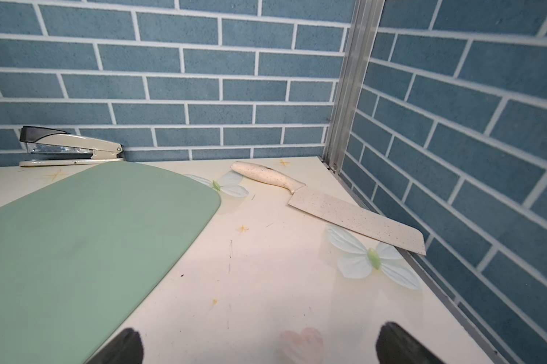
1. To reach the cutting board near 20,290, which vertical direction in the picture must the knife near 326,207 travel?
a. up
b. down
b
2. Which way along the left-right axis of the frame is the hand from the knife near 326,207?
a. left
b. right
a
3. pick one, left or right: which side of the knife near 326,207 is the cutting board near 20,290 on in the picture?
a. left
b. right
a
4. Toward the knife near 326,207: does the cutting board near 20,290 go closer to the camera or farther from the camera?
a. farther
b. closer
a
